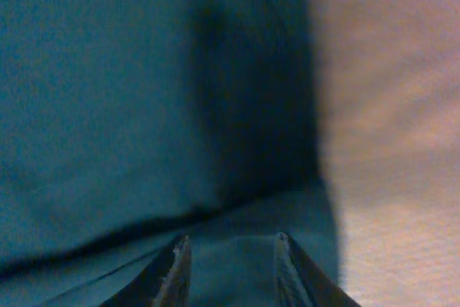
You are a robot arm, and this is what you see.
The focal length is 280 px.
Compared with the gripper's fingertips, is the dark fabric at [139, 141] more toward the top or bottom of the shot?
top
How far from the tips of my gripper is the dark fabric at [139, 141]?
8.6 centimeters
